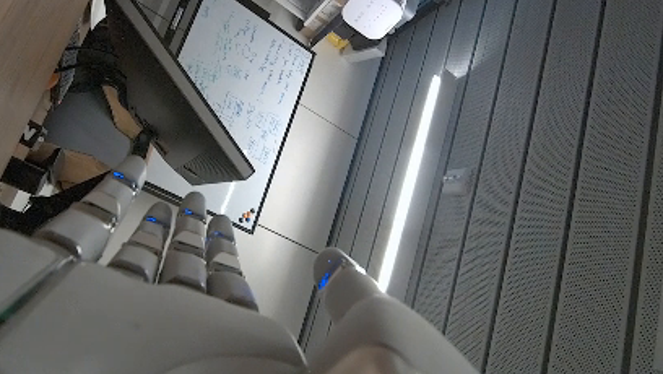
**Question:** Pick the farther one: the point at (x=616, y=330) or the point at (x=486, y=230).
**Answer:** The point at (x=486, y=230).

**Question:** Pick the farther one: the point at (x=319, y=121) or the point at (x=116, y=122).
**Answer:** The point at (x=319, y=121).

**Question:** Pick the farther one: the point at (x=457, y=44) or the point at (x=358, y=67).
**Answer:** The point at (x=358, y=67).

**Question:** What's the depth of the point at (x=639, y=169) in this frame?
**Answer:** 1.42 metres.

